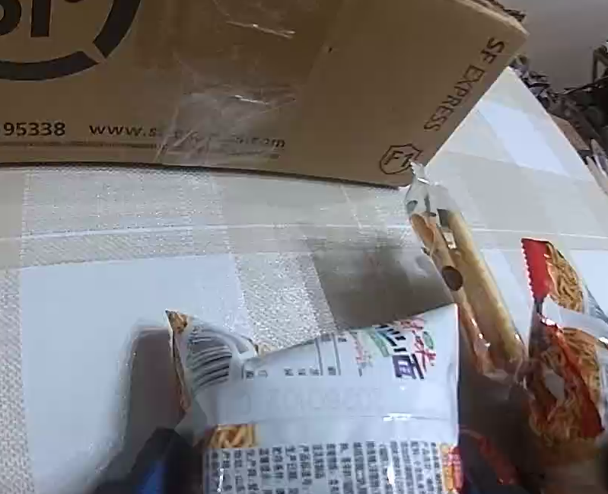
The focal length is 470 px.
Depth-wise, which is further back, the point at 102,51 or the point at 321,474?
The point at 102,51
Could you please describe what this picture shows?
A brown SF Express box and several packaged snacks, including a mostly white packet in the foreground, sit on a pale checked cloth.
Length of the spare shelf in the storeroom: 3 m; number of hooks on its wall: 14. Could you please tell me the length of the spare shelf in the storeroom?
The spare shelf in the storeroom is 3 m long.
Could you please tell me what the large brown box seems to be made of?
Cardboard
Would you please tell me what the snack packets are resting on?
A checked tablecloth
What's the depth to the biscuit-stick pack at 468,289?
148 millimetres
